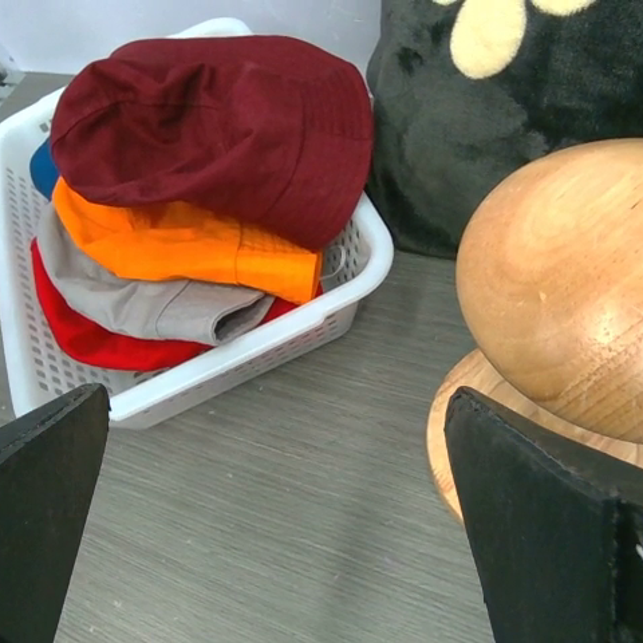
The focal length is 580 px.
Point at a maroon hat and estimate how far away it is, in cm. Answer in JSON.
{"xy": [221, 123], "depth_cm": 39.1}
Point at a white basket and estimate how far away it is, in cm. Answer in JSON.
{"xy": [150, 395], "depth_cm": 35.1}
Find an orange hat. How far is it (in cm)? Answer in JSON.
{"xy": [162, 241], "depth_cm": 40.2}
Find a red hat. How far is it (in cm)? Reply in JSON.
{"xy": [103, 348], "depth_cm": 41.0}
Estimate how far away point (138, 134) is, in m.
0.431
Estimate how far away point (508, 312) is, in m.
0.193
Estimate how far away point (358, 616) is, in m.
0.358
